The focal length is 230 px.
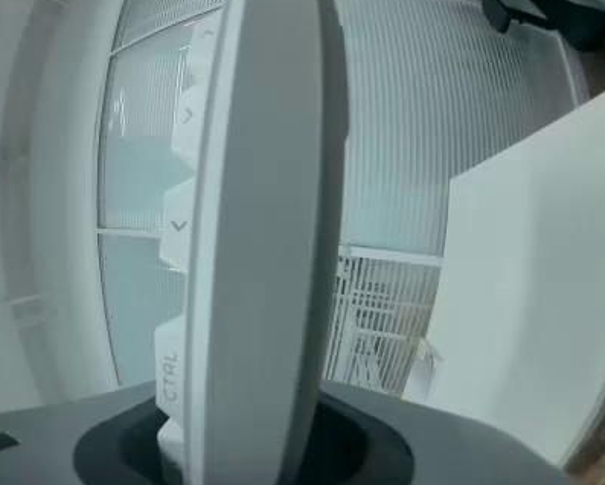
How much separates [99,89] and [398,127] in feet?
4.084

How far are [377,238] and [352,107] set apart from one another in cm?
41.9

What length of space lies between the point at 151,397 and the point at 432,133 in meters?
0.882

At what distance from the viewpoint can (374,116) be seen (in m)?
0.690

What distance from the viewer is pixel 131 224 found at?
29.79 inches

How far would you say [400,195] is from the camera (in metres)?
0.712

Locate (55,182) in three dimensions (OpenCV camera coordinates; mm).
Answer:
(-1212, -335, 736)

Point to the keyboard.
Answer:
(255, 249)

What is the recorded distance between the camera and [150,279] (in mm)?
782

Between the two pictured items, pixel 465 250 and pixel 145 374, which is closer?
pixel 465 250

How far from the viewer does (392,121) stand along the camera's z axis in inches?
27.12

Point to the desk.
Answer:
(543, 278)

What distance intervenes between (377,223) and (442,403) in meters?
0.531

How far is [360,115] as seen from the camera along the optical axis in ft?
2.269

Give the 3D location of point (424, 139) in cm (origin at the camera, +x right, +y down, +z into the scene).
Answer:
(39.5, -32.4, 69.0)

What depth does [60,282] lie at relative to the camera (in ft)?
2.607

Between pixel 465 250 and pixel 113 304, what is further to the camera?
pixel 113 304

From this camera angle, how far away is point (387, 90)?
67.9 cm
